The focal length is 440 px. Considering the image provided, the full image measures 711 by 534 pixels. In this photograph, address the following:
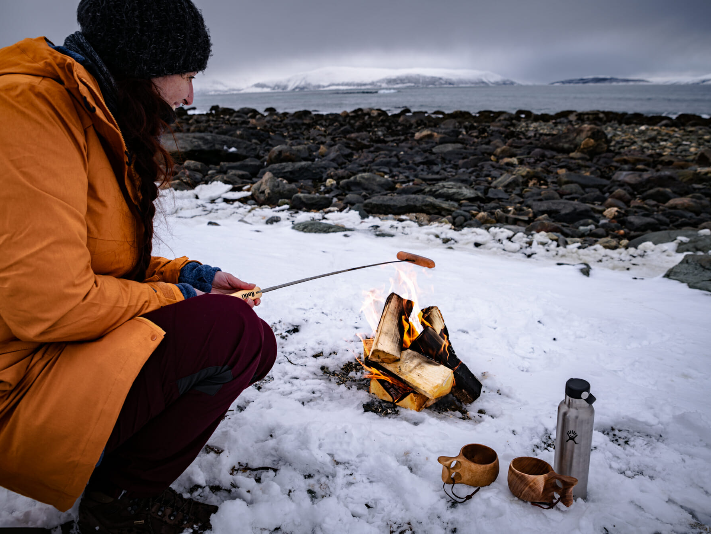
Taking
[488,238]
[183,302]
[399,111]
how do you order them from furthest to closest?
1. [399,111]
2. [488,238]
3. [183,302]

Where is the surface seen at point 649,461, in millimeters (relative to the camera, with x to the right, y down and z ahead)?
(1475, 972, 2177)

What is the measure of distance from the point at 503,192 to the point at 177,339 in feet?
30.8

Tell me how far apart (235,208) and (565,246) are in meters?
5.49

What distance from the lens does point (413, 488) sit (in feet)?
6.67

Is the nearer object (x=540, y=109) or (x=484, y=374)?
(x=484, y=374)

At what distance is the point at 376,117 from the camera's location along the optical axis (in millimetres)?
27307

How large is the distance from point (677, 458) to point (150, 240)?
8.91ft

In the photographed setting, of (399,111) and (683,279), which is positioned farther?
(399,111)

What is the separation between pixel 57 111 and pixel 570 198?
10.0m

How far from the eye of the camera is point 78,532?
5.83 ft

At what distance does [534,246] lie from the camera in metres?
6.23

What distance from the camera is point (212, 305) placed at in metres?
1.74

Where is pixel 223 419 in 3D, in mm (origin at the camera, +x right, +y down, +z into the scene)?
(-745, 857, 2495)

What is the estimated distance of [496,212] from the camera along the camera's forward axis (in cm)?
804

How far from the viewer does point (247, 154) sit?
13.5 metres

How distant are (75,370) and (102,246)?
0.45m

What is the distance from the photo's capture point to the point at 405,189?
982cm

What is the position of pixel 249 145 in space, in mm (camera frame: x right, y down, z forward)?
(-3379, -3889, 14130)

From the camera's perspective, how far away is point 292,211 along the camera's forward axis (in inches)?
311

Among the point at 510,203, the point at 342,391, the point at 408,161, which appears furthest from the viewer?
the point at 408,161

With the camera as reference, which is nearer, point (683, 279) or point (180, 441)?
point (180, 441)

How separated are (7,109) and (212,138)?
13094 mm
